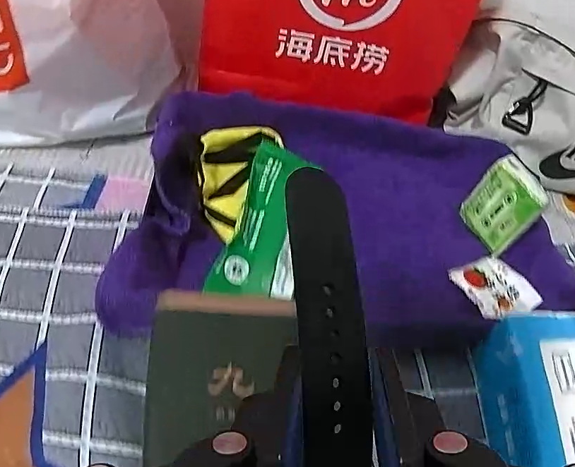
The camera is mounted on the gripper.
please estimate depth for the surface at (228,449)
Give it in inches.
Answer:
2.8 inches
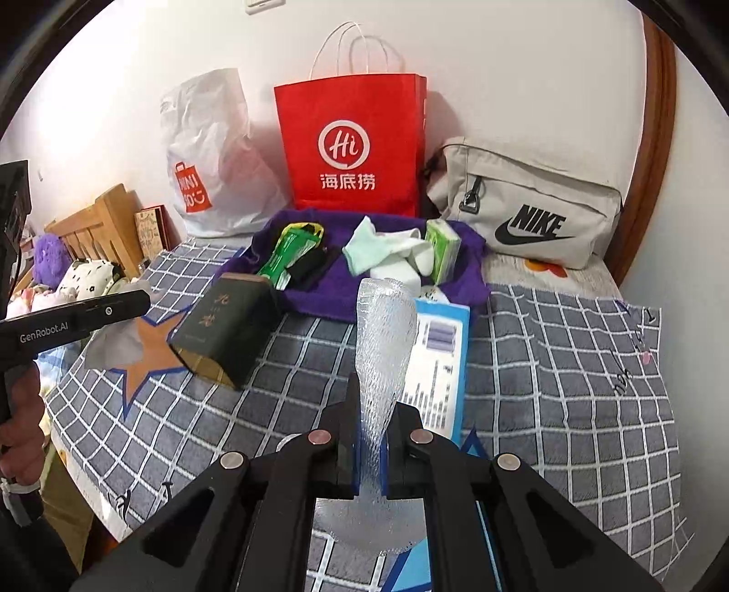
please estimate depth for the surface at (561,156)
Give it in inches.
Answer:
15.7 inches
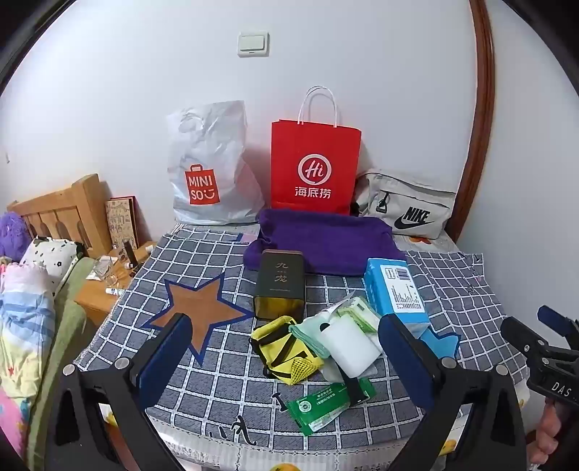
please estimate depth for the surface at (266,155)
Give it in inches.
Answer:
25.2 inches
